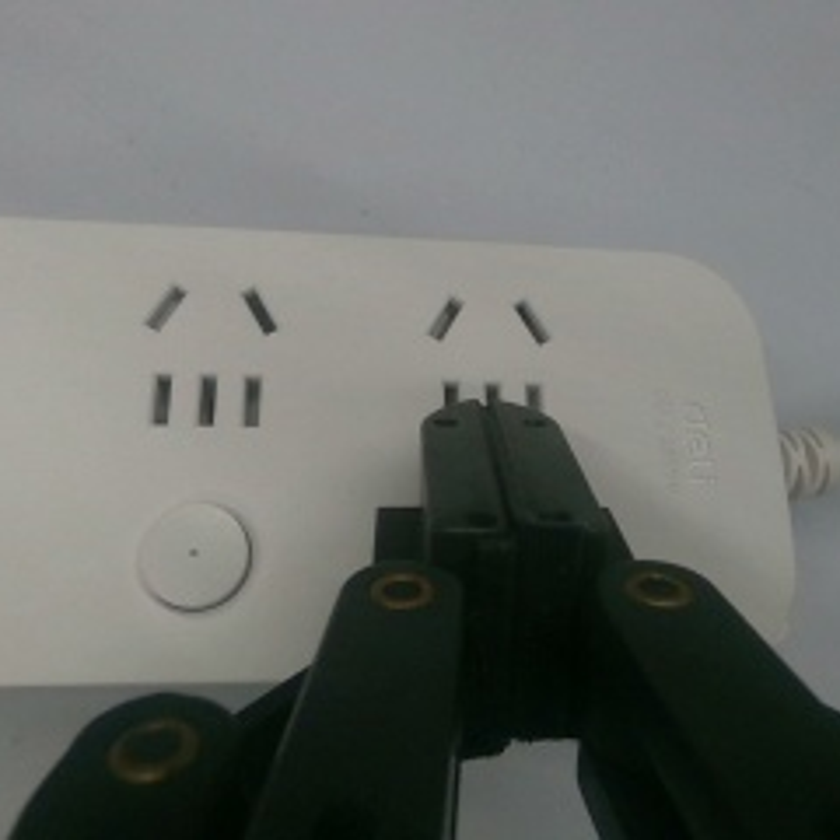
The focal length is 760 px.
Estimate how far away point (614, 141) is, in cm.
16.8
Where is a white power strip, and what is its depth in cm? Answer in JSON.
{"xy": [40, 435], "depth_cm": 10.3}
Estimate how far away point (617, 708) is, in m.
0.07
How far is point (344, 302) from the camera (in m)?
0.12
